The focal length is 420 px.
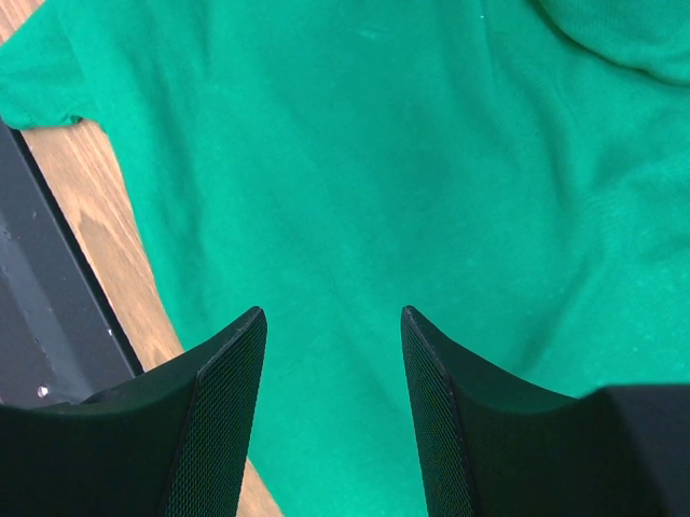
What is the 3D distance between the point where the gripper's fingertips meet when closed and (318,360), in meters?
0.110

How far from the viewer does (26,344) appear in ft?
1.035

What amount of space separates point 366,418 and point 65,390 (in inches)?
9.01

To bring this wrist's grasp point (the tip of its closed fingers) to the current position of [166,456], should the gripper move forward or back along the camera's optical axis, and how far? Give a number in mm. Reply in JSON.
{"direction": "back", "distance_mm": 78}

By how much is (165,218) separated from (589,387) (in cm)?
25.9

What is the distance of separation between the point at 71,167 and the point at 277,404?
215 millimetres

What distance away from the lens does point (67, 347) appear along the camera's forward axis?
30.5 cm

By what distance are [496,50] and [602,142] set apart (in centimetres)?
6.8

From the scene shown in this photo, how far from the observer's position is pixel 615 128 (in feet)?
0.646

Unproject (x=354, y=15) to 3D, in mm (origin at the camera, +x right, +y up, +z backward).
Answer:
(3, 131, -225)

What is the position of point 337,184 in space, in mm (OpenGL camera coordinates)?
(-6, 42, -236)

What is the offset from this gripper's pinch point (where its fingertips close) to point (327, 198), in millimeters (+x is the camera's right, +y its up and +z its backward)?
(-6, 55, -90)

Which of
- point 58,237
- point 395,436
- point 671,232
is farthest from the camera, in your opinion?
point 58,237

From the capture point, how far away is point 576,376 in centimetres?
21.3

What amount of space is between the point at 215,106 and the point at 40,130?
143 mm

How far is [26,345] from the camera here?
31.6cm

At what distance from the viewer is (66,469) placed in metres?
0.052

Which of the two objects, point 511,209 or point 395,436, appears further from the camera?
point 395,436

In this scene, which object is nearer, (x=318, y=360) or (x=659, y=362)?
(x=659, y=362)

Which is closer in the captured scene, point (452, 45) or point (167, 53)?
point (452, 45)

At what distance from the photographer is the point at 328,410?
0.253m

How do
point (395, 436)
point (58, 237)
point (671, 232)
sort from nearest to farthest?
1. point (671, 232)
2. point (395, 436)
3. point (58, 237)

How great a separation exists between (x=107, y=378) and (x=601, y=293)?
12.51 inches

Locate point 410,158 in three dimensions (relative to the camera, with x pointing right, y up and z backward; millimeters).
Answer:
(33, 54, -224)

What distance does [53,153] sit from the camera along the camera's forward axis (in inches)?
11.52

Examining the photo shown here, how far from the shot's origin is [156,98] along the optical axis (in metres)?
0.260

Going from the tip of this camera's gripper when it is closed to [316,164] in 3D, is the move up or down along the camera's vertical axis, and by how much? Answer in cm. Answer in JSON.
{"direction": "up", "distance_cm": 7.4}
